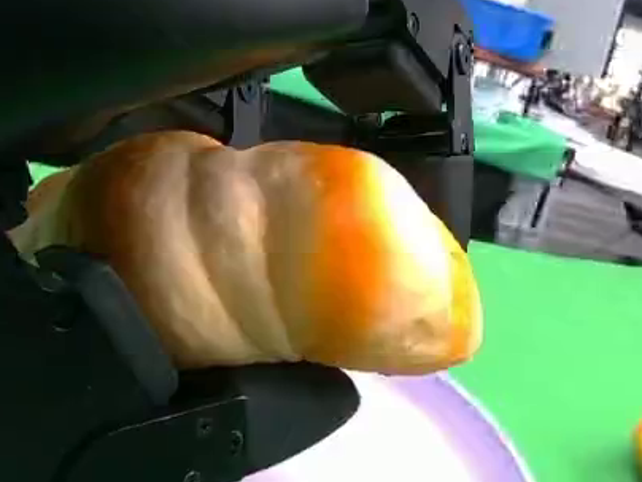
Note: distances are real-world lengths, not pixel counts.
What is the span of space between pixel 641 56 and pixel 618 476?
578.7 centimetres

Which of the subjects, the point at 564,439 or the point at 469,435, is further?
the point at 564,439

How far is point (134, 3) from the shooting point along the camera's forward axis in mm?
62

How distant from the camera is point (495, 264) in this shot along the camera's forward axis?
50.4 centimetres

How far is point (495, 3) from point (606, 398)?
0.705 metres

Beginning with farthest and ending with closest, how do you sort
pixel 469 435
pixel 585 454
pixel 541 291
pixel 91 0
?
pixel 541 291, pixel 585 454, pixel 469 435, pixel 91 0

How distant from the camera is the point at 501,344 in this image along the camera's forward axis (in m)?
0.359

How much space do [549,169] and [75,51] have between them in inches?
34.17

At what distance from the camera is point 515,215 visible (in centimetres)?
88.6

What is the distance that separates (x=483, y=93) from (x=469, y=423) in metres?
0.727

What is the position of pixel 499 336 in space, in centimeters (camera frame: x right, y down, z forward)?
(10.7, 5.7, 37.1)

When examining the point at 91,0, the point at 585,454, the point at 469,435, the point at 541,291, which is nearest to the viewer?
the point at 91,0

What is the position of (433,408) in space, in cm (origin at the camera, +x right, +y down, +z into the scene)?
(4.3, 6.4, 24.0)

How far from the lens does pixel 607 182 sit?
0.956 metres

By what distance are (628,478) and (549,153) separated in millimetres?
656

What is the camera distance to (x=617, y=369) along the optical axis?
363 millimetres

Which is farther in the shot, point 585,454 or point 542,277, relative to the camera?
point 542,277

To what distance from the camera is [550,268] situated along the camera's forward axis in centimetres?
53.1

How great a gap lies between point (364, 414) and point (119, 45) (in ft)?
0.672

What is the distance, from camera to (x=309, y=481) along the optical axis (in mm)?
213

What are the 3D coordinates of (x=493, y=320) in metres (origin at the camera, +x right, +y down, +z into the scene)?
(0.109, 0.050, 0.391)

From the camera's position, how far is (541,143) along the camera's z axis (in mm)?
840

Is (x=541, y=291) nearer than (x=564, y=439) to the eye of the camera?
No
